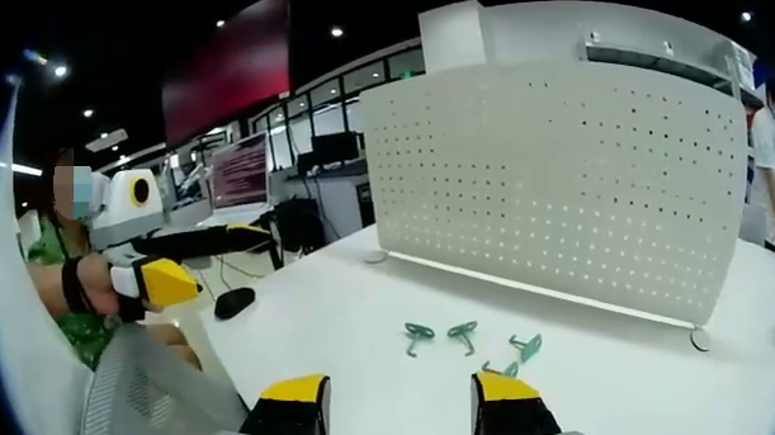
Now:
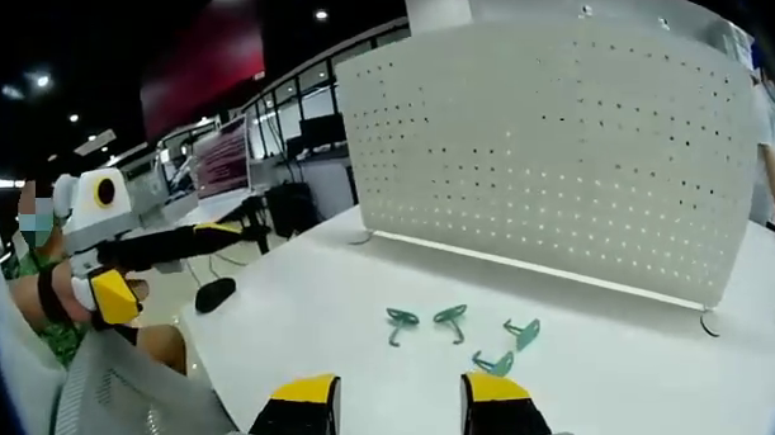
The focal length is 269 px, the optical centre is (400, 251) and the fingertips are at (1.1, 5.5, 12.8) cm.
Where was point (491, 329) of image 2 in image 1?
[498, 343]
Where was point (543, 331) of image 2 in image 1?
[545, 346]
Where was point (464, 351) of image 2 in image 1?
[475, 362]
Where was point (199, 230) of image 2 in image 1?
[232, 230]
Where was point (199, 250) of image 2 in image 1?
[233, 248]
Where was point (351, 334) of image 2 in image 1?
[370, 345]
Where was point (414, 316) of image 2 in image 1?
[430, 330]
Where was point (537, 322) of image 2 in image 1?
[539, 337]
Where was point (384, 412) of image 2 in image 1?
[401, 418]
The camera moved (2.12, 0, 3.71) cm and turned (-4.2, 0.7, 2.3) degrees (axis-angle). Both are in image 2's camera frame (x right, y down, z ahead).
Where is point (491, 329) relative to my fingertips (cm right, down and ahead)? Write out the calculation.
Same point in image 1: (498, 343)
Lens distortion: too large to triangulate
Depth: about 29.9 cm
Right of the camera: about 10.9 cm
Down from the camera: about 9.3 cm
Offset = (right, down, depth) - fingertips = (10.9, 9.3, 29.9) - (1.1, 5.5, 12.8) = (9.8, 3.8, 17.1) cm
Between the fingers? no
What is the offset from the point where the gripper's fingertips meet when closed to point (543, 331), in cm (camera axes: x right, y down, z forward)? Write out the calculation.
Same point in image 1: (545, 346)
Lens distortion: too large to triangulate
Depth: about 27.6 cm
Right of the camera: about 17.0 cm
Down from the camera: about 9.5 cm
Offset = (right, down, depth) - fingertips = (17.0, 9.5, 27.6) - (1.1, 5.5, 12.8) = (15.9, 4.0, 14.8) cm
Between the fingers? no
